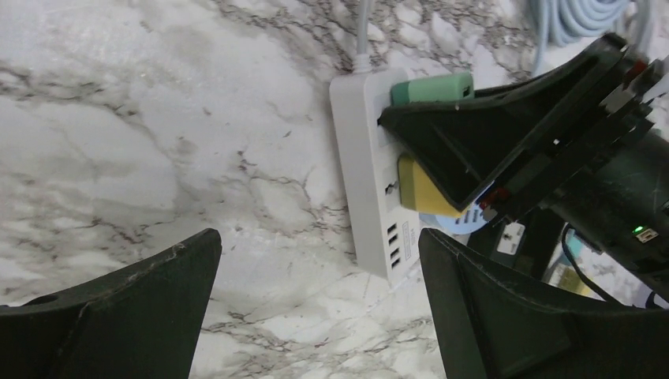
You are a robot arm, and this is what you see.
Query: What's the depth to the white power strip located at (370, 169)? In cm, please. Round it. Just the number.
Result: 24
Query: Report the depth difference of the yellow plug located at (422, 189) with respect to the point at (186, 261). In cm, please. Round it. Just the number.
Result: 13
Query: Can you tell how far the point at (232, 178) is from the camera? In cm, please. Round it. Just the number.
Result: 23
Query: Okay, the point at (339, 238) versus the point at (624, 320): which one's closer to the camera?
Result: point at (624, 320)
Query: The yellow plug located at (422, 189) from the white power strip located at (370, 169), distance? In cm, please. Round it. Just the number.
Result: 4
